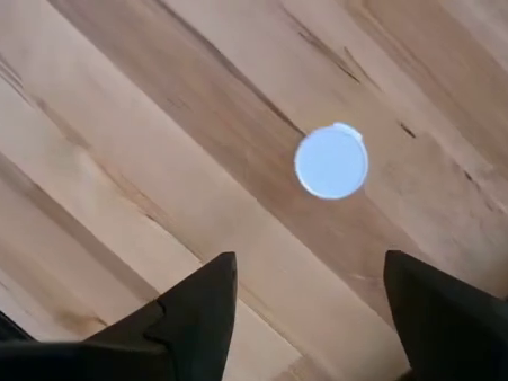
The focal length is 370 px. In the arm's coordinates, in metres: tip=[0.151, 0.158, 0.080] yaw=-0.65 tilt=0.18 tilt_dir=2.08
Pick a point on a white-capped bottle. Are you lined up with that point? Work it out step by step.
White-capped bottle: at (331, 161)
Spot straight below the gripper: (330, 188)
Gap right in the picture ~ 0.002 m
Gap up in the picture ~ 0.025 m
Picture right, in the arm's axes = (cos(yaw), sin(yaw)) = (cos(-0.65), sin(-0.65)) = (0.796, -0.605)
Picture up, in the arm's axes = (-sin(yaw), cos(yaw)) = (0.605, 0.796)
Move = gap right * picture right + gap up * picture up = 0.002 * (0.796, -0.605) + 0.025 * (0.605, 0.796) = (0.017, 0.019) m
Target = tip + move = (0.151, 0.158) + (0.017, 0.019) = (0.168, 0.177) m
Distance to move = sqrt(0.017**2 + 0.019**2) = 0.025 m
Lined up (within 0.02 m)? 0.025 >= 0.02, so no
